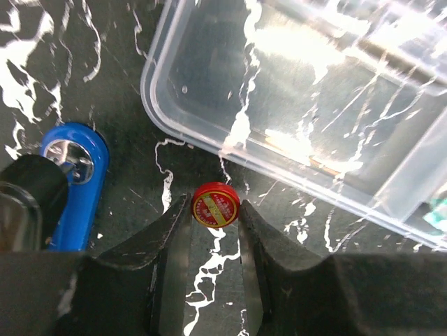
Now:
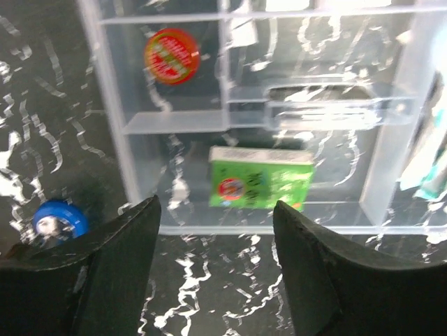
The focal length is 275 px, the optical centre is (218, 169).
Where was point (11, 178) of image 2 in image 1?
[26, 82]
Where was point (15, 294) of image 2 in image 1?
on the gripper
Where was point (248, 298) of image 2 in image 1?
hidden
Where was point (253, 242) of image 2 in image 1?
[308, 212]
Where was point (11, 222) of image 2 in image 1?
[8, 148]
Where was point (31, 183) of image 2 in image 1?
[52, 92]
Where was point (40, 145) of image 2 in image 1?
[79, 39]
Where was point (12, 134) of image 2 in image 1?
[44, 18]
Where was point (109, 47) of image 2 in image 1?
out of view
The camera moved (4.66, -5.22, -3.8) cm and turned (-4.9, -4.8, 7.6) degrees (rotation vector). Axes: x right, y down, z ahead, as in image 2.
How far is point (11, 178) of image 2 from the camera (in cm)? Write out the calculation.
Same point in image 1: (26, 82)
Lens distortion: small
Corrected for the turn = (26, 82) rotated by (4.9, 4.8, -7.6) degrees = (43, 85)
Shift in y = 85 − 178 = -93 px
Pixels from centre = 85 − 169 = -84 px
Depth = (focal length × move down − pixels from centre × move ahead) / shift = (275 × (-5.22) − (-84) × (-3.8)) / (-93) = (-1435.5 − 319.2) / (-93) = -1754.7 / (-93) = 18.9 cm
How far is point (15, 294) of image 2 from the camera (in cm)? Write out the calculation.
Same point in image 1: it moves with the camera, so can't triangulate
Estimated depth ≈ 5.0 cm
